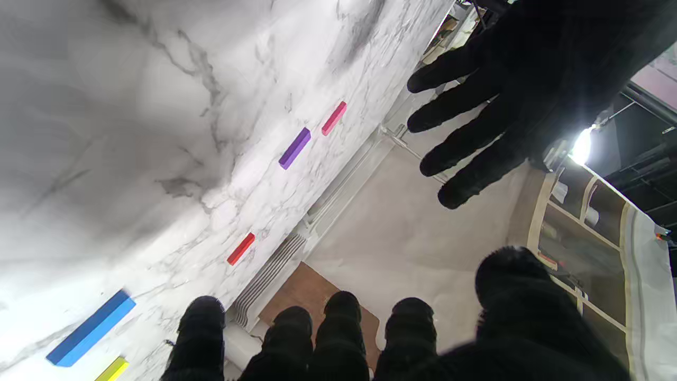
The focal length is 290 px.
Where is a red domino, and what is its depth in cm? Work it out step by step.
Pixel: (247, 241)
Opposite edges: (229, 263), (253, 234)
Apparent size = sqrt((253 - 229)^2 + (263 - 234)^2) = 38 px
True size: about 4.4 cm
Distance from the camera = focal length * true size / apparent size = 290 * 4.4 / 38 = 33.6 cm
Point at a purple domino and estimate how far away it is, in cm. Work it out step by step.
Pixel: (302, 139)
Opposite edges: (281, 166), (309, 130)
Apparent size = sqrt((309 - 281)^2 + (166 - 130)^2) = 46 px
True size: about 4.5 cm
Distance from the camera = focal length * true size / apparent size = 290 * 4.5 / 46 = 28.4 cm
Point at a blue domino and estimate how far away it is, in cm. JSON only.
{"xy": [88, 334], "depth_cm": 15.3}
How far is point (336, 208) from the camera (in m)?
0.814
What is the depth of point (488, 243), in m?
0.873
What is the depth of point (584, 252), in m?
0.914
